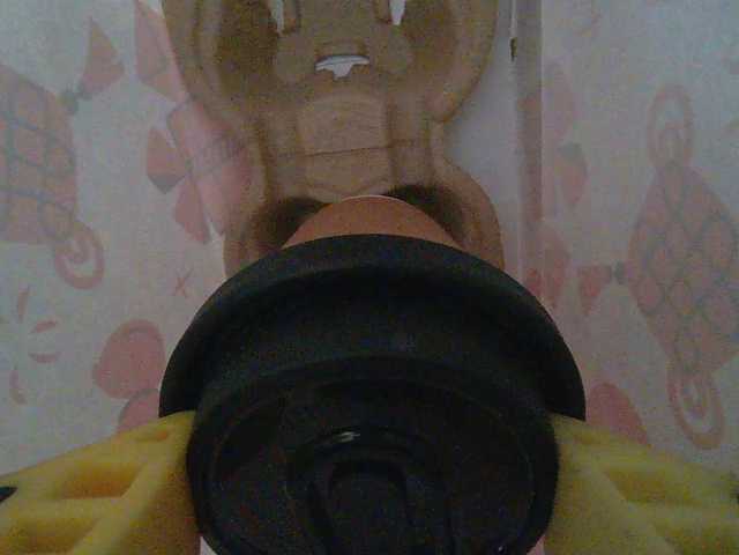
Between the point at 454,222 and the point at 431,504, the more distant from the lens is the point at 454,222.
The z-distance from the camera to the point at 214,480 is 7 centimeters.
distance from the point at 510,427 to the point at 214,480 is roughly 5 centimeters
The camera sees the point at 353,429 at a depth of 7 centimeters.
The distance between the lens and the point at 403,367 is 7 centimeters.
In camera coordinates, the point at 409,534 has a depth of 8 centimeters.
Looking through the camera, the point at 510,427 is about 7 centimeters away.
